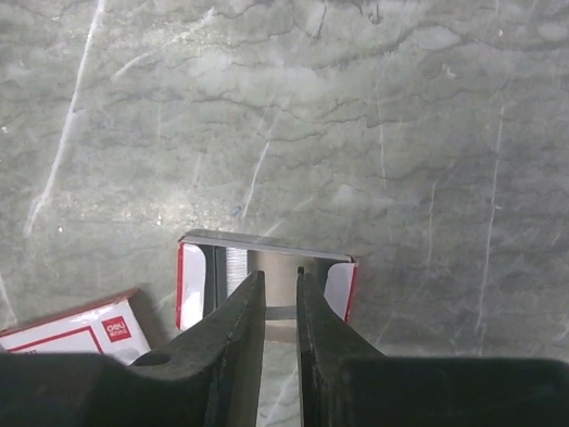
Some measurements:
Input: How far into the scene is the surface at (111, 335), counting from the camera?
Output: 17.6cm
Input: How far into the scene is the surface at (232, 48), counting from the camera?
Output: 15.6cm
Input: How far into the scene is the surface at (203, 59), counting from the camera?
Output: 15.8cm
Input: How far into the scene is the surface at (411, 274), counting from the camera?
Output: 16.9cm
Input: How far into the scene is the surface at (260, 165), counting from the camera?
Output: 16.5cm
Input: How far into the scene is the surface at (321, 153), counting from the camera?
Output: 16.2cm
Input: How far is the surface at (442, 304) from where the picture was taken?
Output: 17.0cm
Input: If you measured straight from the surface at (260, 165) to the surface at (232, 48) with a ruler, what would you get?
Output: 4.3cm
